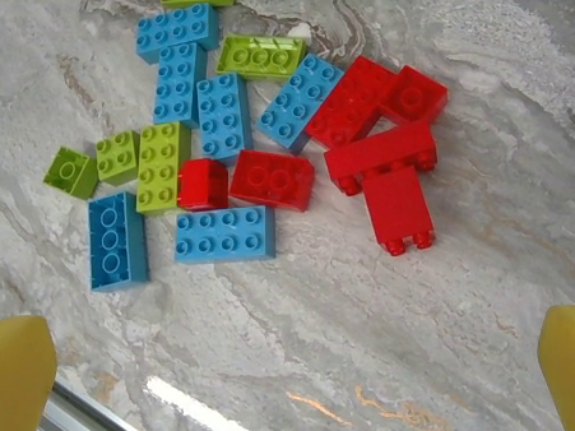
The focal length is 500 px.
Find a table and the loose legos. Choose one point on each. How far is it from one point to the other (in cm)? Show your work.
Table: at (545, 96), depth ≈ 30.5 cm
Loose legos: at (223, 116), depth ≈ 34.5 cm
Offset in the image plane ≈ 20.3 cm
Depth offset = 34.5 - 30.5 = 4.0 cm
Straight-line distance = √(offset in the image plane² + depth offset²) = √(20.3² + 4.0²) = 20.7 cm
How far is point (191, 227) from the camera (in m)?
0.33
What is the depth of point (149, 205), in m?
0.34
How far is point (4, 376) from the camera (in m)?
0.08
